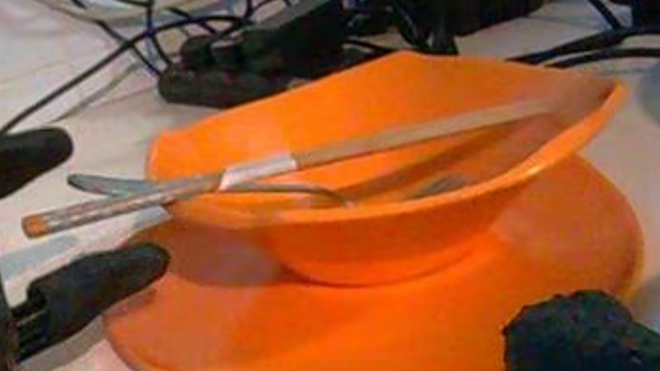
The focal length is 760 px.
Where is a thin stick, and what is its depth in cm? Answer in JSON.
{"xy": [90, 212], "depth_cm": 28.1}
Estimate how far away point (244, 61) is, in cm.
63.0
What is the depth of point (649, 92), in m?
0.43
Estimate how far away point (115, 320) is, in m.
0.33
